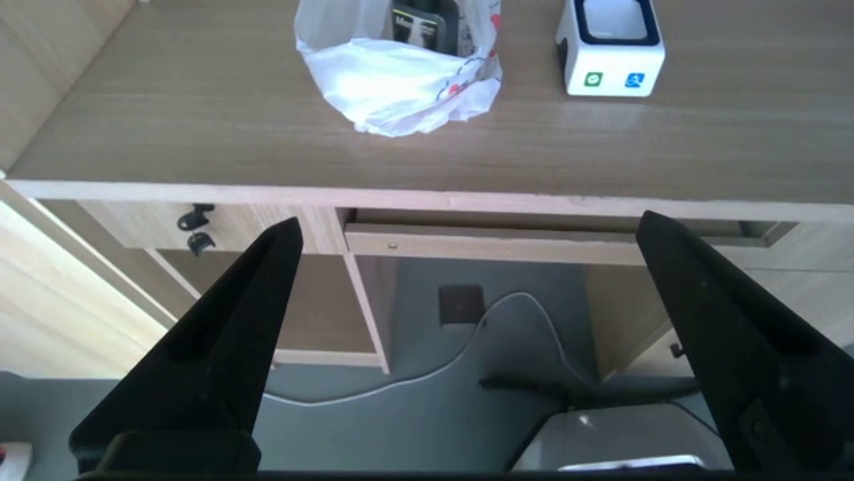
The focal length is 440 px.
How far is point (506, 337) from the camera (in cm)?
106.9
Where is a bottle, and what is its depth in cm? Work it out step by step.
Pixel: (422, 28)
Edges: (392, 28), (457, 28)
Apparent span = 457 − 392 = 65 px
Real span ≈ 6.4 cm
Distance = focal length × real span ÷ apparent span = 440 × 6.4 ÷ 65 = 43.3 cm
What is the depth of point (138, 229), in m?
0.51
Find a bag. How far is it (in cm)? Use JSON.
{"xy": [402, 87], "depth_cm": 41.9}
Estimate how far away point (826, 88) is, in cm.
51.3
